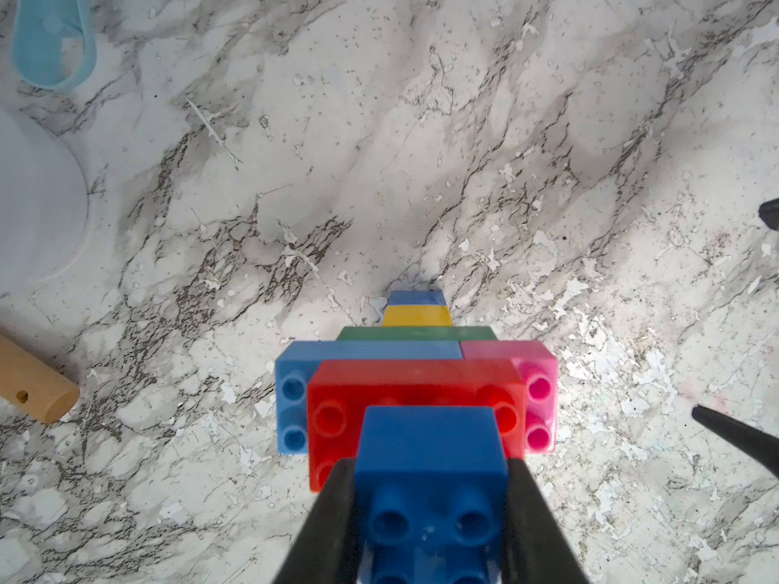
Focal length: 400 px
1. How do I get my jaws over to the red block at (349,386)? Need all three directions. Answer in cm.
About 1.7 cm left, 1.5 cm up and 1.1 cm forward.
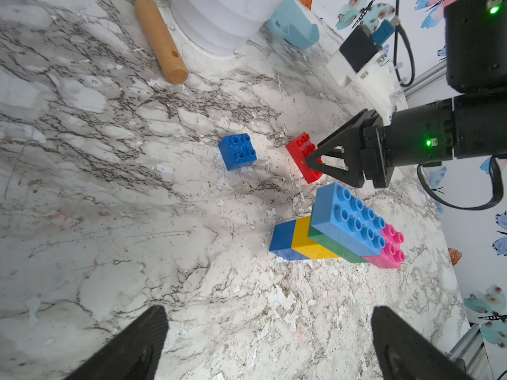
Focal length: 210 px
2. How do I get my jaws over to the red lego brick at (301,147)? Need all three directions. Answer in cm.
About 4.8 cm right, 0.8 cm up and 23.2 cm forward.
